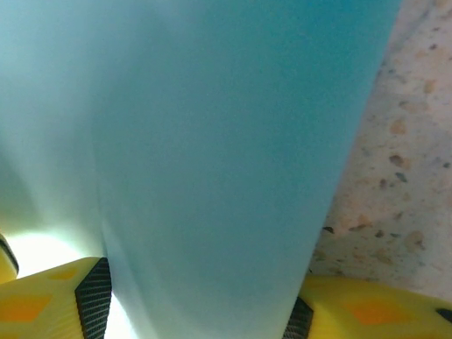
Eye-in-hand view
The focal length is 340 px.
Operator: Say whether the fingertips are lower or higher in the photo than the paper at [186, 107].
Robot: lower
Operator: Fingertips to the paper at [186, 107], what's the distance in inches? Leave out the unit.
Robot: 2.0
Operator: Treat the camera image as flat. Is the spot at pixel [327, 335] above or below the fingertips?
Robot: below
